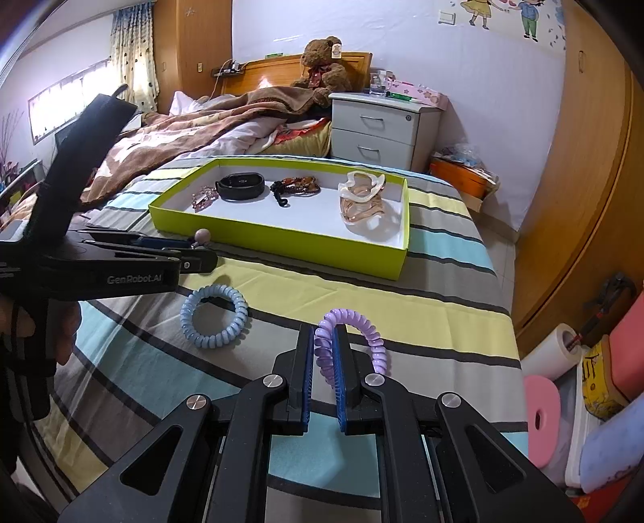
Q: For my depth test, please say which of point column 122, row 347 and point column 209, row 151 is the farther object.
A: Of point column 122, row 347 and point column 209, row 151, the camera is farther from point column 209, row 151.
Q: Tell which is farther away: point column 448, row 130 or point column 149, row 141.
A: Measured from the camera, the farther of point column 448, row 130 and point column 149, row 141 is point column 448, row 130.
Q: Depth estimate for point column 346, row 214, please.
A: The picture puts point column 346, row 214 at a depth of 243 millimetres.
